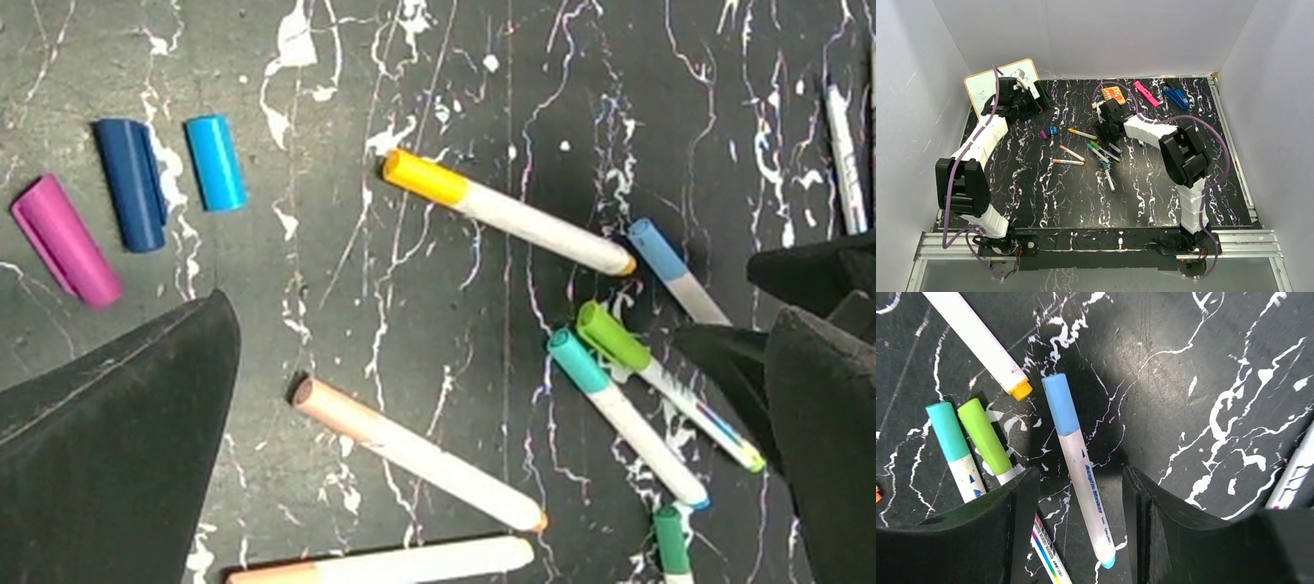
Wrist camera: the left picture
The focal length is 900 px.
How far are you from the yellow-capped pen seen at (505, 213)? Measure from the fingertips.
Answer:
Around 200 millimetres, I'd say.
